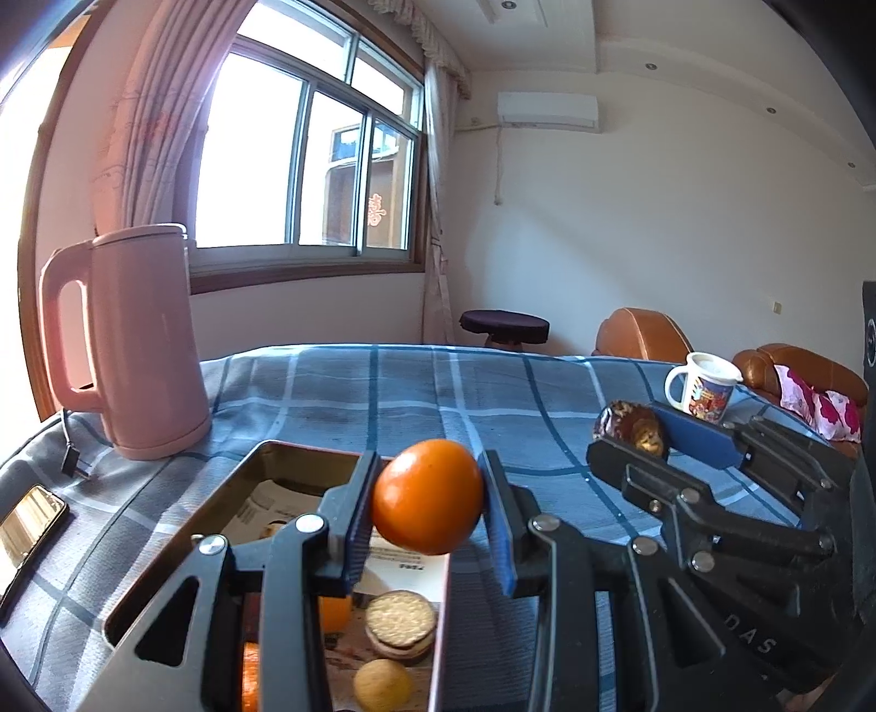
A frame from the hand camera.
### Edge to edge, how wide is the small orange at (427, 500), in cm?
My estimate is 3.3 cm.

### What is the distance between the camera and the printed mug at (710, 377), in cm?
34.2 cm from the camera.

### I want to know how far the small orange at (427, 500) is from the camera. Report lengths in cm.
It's 8.8 cm away.

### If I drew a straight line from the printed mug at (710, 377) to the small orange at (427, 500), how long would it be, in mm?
It comes to 468 mm.

